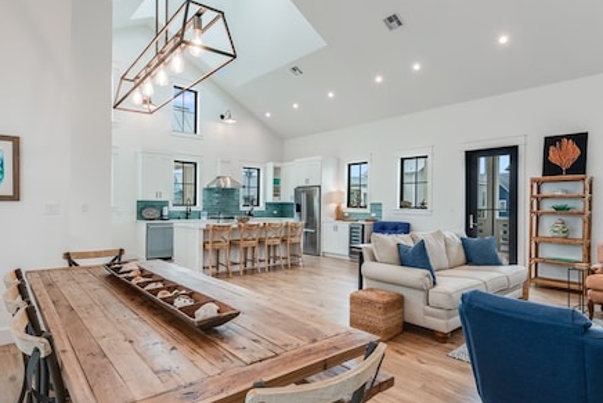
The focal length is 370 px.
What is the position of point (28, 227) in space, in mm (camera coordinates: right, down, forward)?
(-2548, 246, 3263)

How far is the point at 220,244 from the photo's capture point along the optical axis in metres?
6.43

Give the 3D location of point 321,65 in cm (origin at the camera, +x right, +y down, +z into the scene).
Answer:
(38, -273, 750)

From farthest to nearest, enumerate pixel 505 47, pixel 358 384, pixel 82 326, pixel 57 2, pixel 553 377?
1. pixel 505 47
2. pixel 57 2
3. pixel 553 377
4. pixel 82 326
5. pixel 358 384

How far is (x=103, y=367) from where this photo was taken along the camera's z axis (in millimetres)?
1203

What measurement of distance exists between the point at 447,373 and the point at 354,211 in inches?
243

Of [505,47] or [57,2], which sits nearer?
[57,2]

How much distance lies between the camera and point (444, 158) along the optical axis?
7404 millimetres

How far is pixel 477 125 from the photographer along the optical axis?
696 cm

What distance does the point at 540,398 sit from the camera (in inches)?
81.3

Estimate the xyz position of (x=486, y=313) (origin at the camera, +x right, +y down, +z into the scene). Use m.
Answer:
(1.07, 0.66, 2.20)

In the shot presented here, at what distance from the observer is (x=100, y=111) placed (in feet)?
15.5

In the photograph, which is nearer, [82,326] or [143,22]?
[82,326]

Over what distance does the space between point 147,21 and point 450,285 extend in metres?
7.98

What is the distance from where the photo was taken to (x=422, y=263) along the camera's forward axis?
367 centimetres

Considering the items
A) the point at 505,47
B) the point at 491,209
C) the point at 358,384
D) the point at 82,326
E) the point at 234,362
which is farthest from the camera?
the point at 491,209

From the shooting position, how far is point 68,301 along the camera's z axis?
77.3 inches

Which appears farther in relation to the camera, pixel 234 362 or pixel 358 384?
pixel 234 362

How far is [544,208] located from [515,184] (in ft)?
1.91

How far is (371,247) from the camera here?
4145mm

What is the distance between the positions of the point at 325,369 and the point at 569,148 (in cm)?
616

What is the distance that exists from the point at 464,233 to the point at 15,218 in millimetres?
6885

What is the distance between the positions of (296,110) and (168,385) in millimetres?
8690
